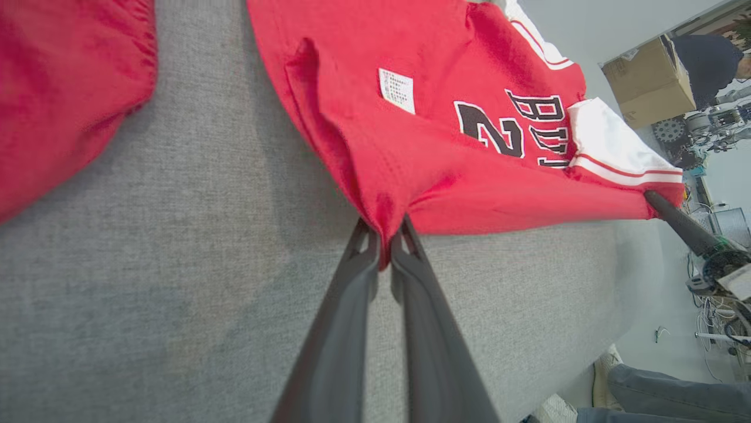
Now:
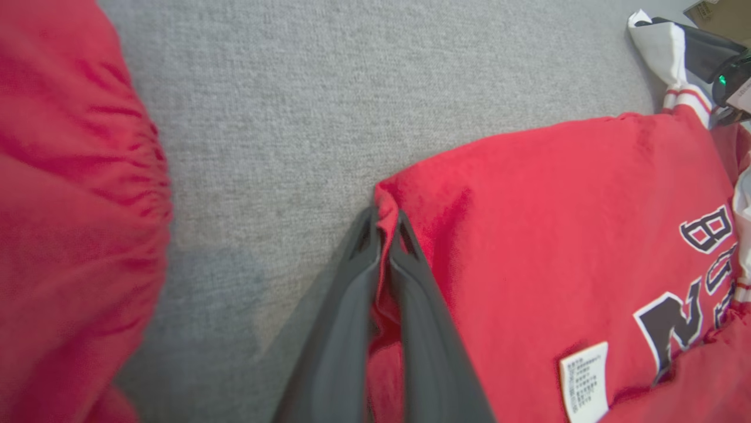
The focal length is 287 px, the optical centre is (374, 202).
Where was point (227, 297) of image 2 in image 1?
[180, 76]
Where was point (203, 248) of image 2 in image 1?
[172, 45]
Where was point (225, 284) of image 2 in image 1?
[181, 69]
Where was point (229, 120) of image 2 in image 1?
out of view
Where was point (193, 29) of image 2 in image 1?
out of view
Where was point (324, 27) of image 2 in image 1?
out of view
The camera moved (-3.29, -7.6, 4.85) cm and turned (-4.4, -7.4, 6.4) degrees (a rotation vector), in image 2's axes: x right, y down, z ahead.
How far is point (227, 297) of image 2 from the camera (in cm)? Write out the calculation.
In image 1: (180, 76)
Lens distortion: small
Without the rotation = (180, 76) rotated by (4.4, 7.4, -6.4) degrees = (212, 80)
Parallax in y = 80 - 297 = -217 px
Pixels from centre = 80 - 202 = -122 px
Depth = (focal length * move down - pixels from centre * move ahead) / parallax = (287 * (-7.6) - (-122) * 4.85) / (-217) = (-2181.2 - (-591.7)) / (-217) = -1589.5 / (-217) = 7.3 cm
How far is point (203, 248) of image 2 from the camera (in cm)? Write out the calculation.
In image 1: (172, 45)
Lens distortion: too large to triangulate
Estimated depth ≈ 7.1 cm
